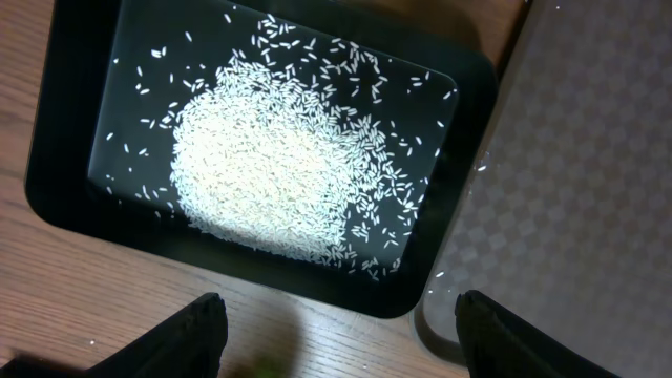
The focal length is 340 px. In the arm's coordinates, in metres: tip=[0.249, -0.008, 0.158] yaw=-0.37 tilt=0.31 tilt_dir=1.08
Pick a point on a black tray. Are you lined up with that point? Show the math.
Black tray: at (68, 201)
Where the gripper would land: (328, 201)
Gap right in the picture ≈ -0.186 m
Gap up in the picture ≈ 0.003 m
Picture right, in the arm's axes = (cos(yaw), sin(yaw)) = (cos(-0.37), sin(-0.37)) = (0.932, -0.362)
Picture up, in the arm's axes = (-sin(yaw), cos(yaw)) = (0.362, 0.932)
Move = gap right × picture right + gap up × picture up = -0.186 × (0.932, -0.362) + 0.003 × (0.362, 0.932) = (-0.172, 0.070) m
Goal = tip + move = (0.249, -0.008) + (-0.172, 0.070) = (0.077, 0.062) m
Length of the move = √((-0.172)² + 0.070²) = 0.186 m
Lined up (within 0.02 m)? 0.186 ≥ 0.02, so no
